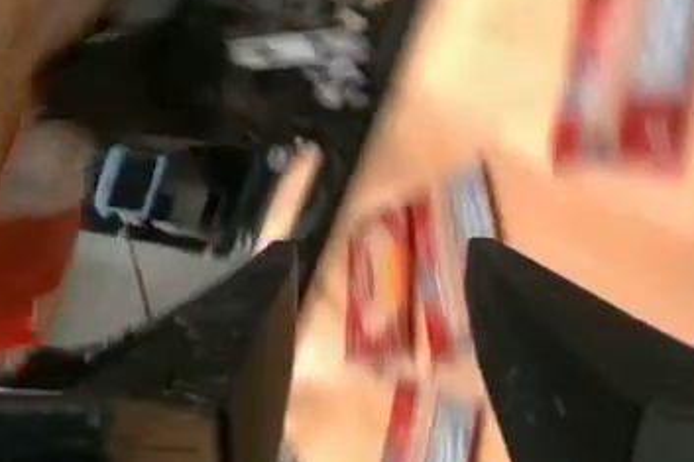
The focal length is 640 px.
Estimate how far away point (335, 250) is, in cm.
76.6
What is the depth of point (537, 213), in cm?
51.2
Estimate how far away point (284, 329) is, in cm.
8.6
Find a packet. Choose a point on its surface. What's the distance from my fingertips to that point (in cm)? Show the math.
Where the fingertips would meet: pixel (378, 266), depth ≈ 10.9 cm
Packet: pixel (382, 258), depth ≈ 65.8 cm
Ahead = object depth - fingertip depth = 65.8 - 10.9 = 54.9 cm
Right of the fingertips ≈ 5.7 cm
Down from the fingertips ≈ 8.5 cm
Straight-line distance = sqrt(ahead^2 + right^2 + down^2) = sqrt(54.9^2 + 5.7^2 + 8.5^2) = 55.8 cm
